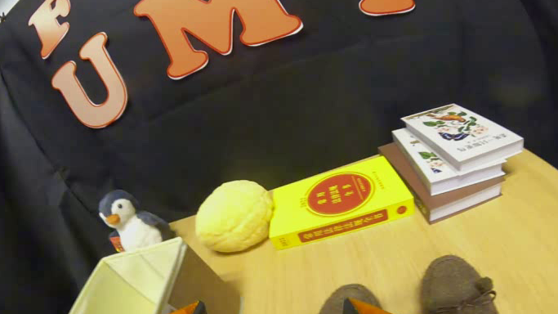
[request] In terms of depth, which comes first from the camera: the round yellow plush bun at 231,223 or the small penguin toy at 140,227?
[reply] the round yellow plush bun
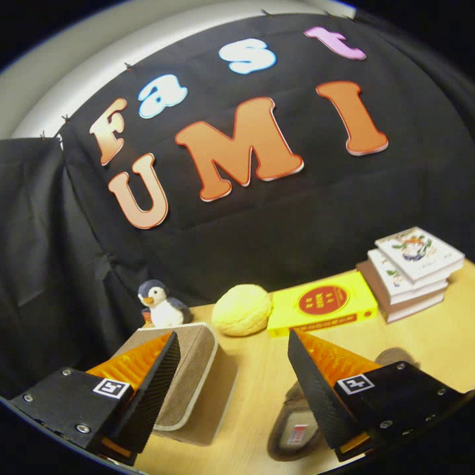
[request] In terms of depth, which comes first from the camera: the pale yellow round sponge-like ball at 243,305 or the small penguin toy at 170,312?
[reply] the pale yellow round sponge-like ball
